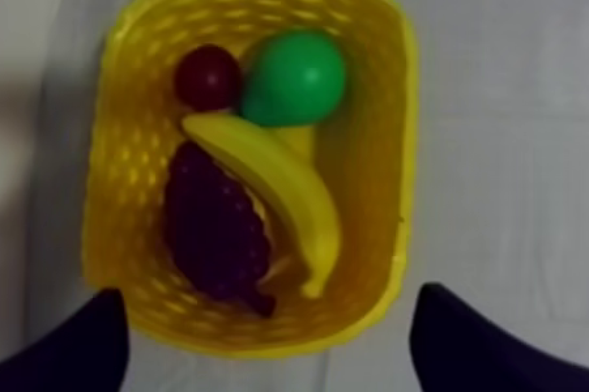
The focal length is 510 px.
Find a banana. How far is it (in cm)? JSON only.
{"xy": [285, 182], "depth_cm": 33.5}
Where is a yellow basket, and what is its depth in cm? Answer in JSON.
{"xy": [115, 162], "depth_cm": 29.8}
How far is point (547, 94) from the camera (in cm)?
35.2
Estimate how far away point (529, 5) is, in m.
0.357
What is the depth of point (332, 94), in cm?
33.7
